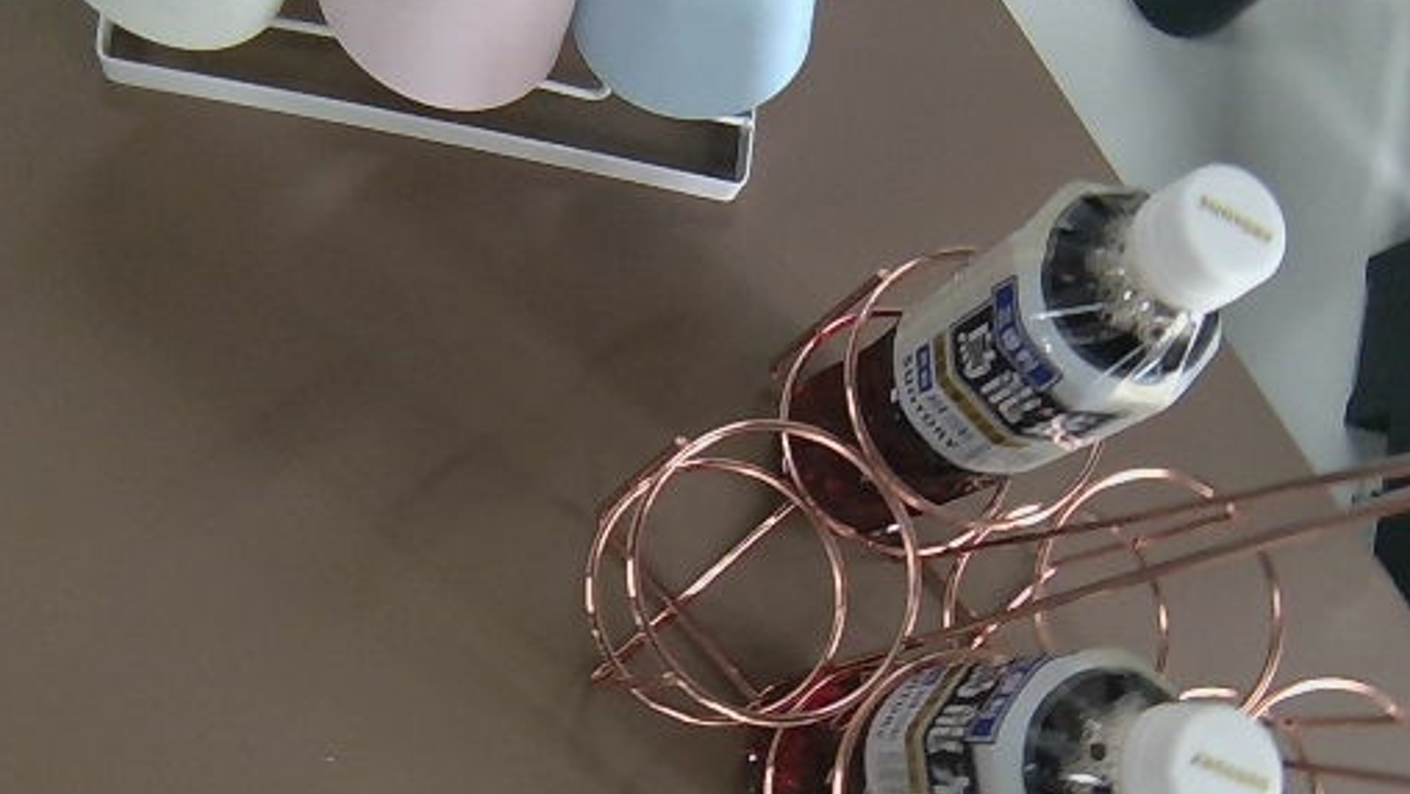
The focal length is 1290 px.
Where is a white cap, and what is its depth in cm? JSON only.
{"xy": [1208, 237], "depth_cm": 30.7}
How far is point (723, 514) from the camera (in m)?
0.482
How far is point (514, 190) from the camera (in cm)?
47.2
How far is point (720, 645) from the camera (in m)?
0.477
